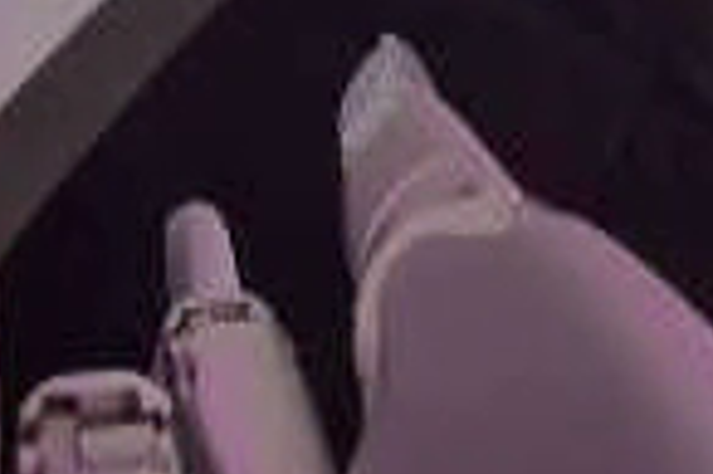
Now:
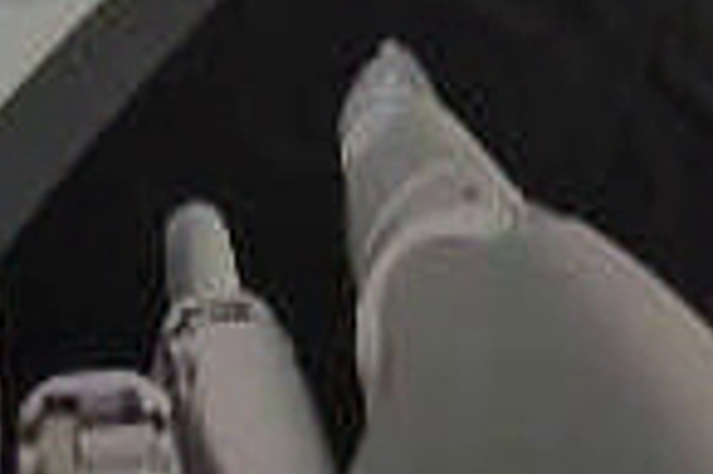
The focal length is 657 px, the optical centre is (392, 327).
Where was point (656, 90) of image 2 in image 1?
[661, 87]
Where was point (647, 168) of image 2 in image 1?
[651, 165]
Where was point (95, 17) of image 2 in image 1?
[107, 7]
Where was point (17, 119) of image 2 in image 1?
[29, 109]
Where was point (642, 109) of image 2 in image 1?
[647, 107]
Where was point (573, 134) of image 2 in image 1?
[578, 131]
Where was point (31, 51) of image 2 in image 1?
[45, 40]
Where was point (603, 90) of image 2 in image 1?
[608, 87]
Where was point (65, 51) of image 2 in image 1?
[78, 41]
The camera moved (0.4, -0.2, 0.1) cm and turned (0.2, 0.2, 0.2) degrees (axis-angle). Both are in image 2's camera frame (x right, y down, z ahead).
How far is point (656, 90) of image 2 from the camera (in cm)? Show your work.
Same point in image 1: (661, 87)
Lens distortion: too large to triangulate
Estimated depth ≈ 98.8 cm
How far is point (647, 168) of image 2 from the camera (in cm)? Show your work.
Same point in image 1: (651, 165)
Lens distortion: too large to triangulate
Estimated depth ≈ 93.3 cm
